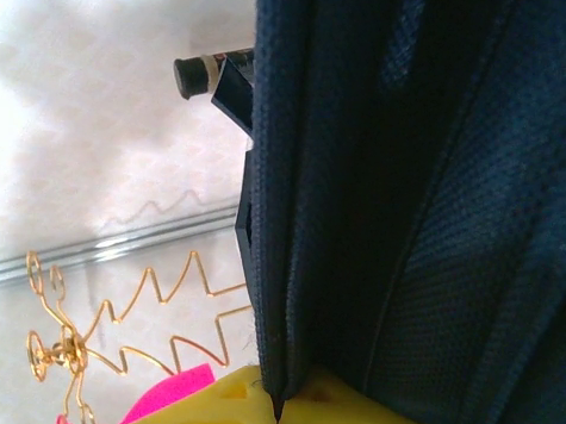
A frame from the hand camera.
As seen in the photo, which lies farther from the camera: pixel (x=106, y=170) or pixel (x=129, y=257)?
pixel (x=129, y=257)
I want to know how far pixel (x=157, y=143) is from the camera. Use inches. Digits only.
25.1
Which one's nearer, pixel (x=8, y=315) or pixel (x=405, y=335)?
pixel (x=405, y=335)
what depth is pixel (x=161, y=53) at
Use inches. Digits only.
19.9
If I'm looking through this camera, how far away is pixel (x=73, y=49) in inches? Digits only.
18.1
